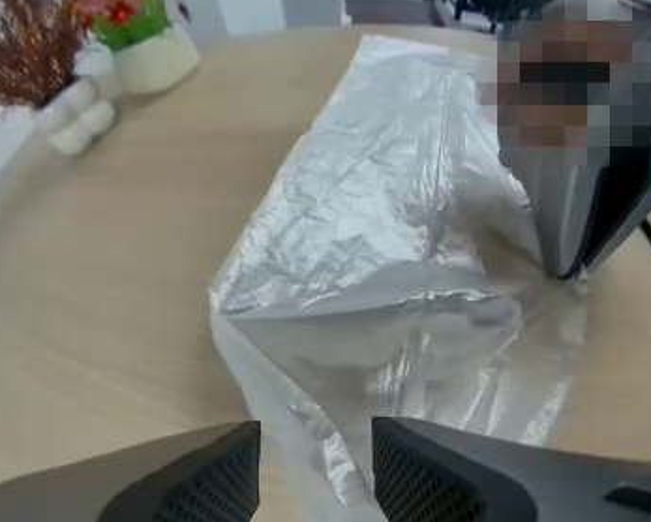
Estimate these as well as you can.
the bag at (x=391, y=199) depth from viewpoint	16 centimetres.
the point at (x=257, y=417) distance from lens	13 centimetres.
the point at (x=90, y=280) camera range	19 centimetres.
